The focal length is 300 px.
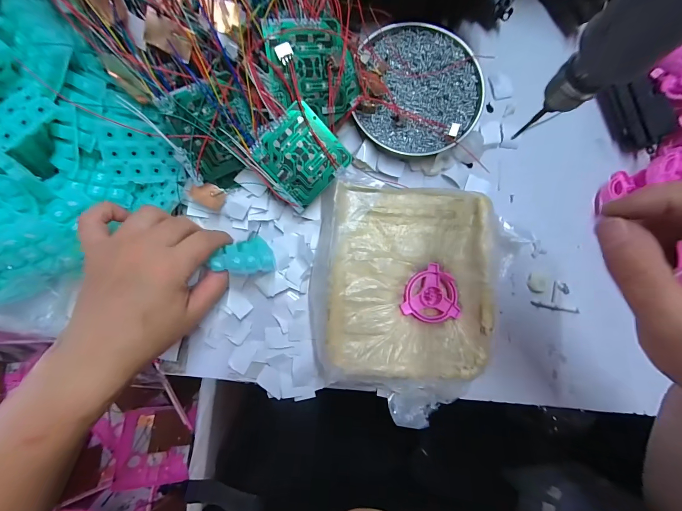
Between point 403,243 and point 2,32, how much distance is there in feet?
1.165

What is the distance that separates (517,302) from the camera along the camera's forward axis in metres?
0.313

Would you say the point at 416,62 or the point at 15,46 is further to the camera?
the point at 416,62

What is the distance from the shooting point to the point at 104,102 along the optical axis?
0.807 feet

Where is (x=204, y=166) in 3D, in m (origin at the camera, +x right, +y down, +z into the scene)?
(-0.122, -0.080, 0.268)

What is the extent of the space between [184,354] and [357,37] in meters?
0.370

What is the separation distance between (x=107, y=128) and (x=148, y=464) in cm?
62.8

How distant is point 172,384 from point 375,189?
1.736 feet

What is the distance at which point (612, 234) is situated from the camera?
145 mm

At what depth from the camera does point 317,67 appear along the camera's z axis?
26.5cm

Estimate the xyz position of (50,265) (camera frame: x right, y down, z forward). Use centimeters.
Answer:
(-23.4, 0.8, 24.2)

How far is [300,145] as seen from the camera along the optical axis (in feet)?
0.902

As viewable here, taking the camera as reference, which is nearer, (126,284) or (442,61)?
(126,284)

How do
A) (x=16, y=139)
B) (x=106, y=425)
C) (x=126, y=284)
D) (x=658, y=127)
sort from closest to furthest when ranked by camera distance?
(x=126, y=284) < (x=16, y=139) < (x=658, y=127) < (x=106, y=425)

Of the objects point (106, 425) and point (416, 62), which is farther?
point (106, 425)

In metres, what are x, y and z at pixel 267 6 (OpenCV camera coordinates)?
(-0.058, -0.198, 0.237)

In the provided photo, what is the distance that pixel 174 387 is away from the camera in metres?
0.562

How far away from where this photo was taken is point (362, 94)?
28.7 centimetres

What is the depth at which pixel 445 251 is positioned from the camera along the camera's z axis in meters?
0.287

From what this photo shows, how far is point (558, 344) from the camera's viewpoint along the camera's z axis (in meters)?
0.312

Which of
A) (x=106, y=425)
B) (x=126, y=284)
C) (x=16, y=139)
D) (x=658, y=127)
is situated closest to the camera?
(x=126, y=284)

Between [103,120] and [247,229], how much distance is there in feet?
0.472

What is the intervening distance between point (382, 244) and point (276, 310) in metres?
0.125
